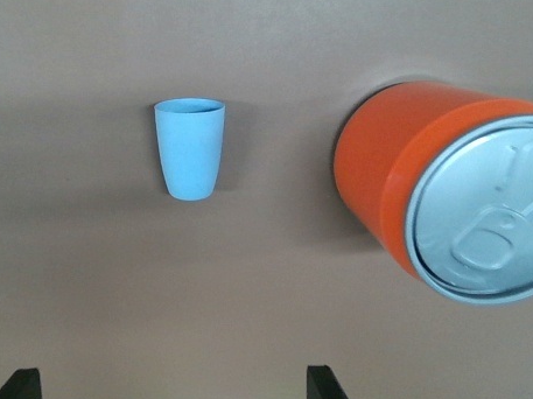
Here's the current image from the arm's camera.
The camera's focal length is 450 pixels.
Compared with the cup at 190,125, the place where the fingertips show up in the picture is lower.
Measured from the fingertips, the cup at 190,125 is 34.3 centimetres away.
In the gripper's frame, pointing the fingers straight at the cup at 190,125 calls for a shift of 0.1 centimetres to the left and 11.1 centimetres up.
